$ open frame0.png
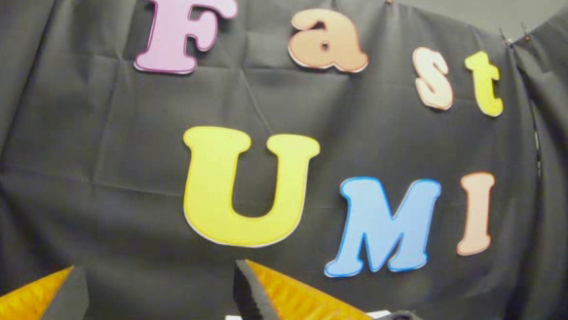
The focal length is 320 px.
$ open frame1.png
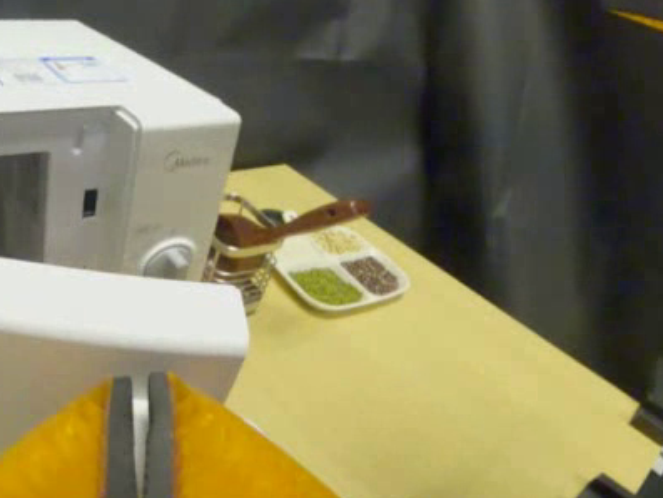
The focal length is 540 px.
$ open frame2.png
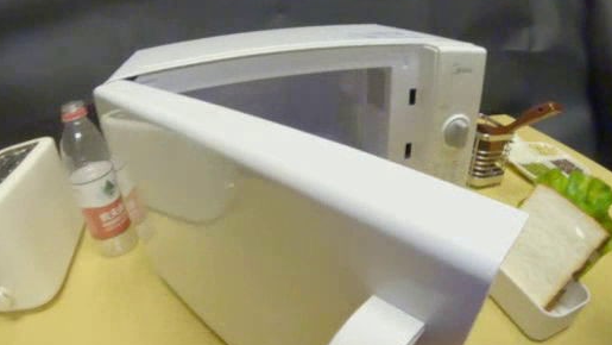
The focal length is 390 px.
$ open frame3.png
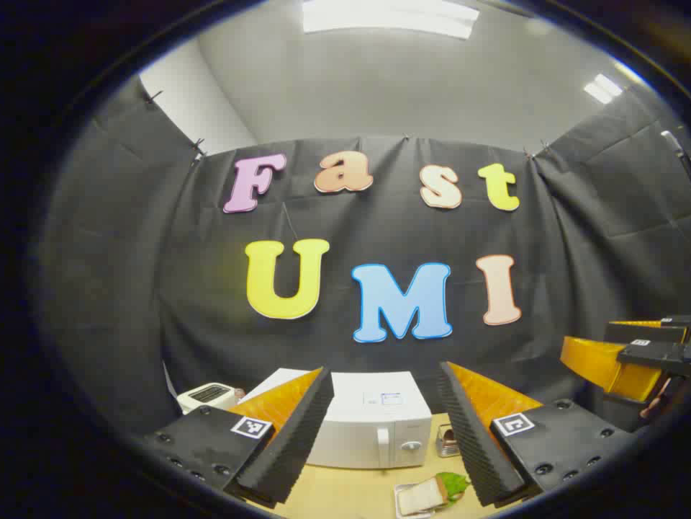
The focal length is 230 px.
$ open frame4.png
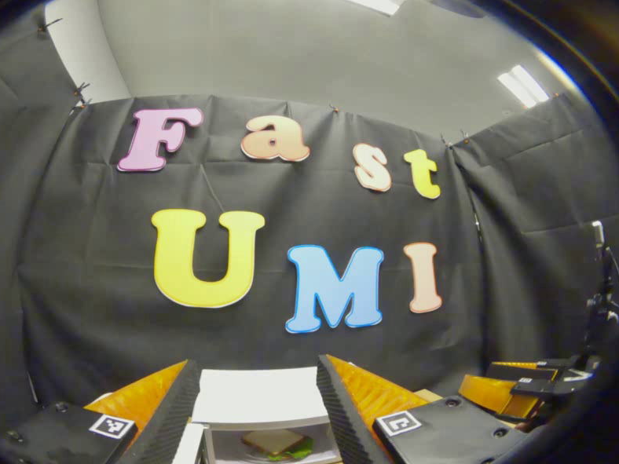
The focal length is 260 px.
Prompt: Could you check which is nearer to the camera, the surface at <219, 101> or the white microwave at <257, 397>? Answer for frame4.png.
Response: the white microwave at <257, 397>

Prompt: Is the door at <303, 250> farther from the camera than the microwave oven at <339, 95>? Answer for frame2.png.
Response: no

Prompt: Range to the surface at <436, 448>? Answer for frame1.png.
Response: about 0.491 meters

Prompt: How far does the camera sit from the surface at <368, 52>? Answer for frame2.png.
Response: about 0.419 meters

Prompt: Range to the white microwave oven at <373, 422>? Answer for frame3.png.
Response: about 0.355 meters

